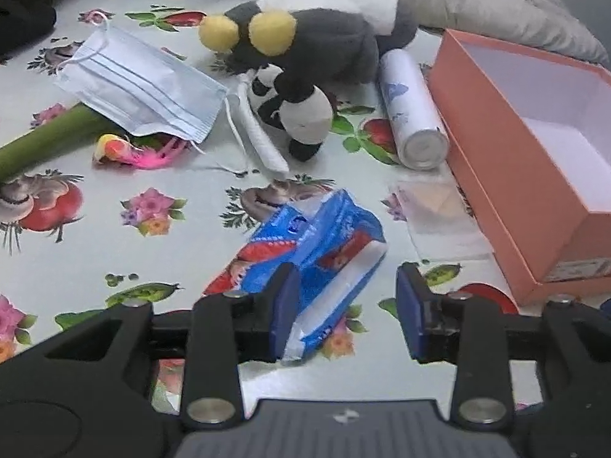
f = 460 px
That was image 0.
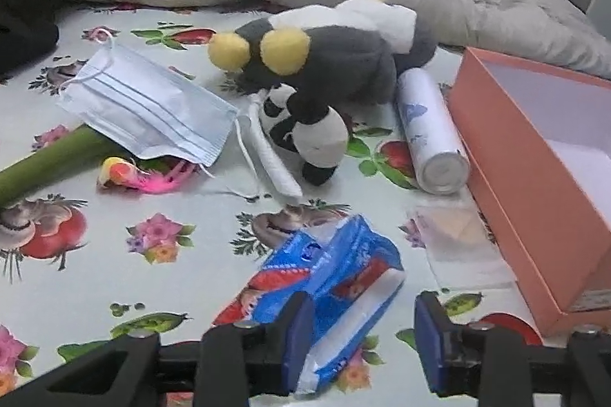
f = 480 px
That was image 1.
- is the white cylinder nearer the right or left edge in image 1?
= right
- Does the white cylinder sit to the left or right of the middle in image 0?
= right
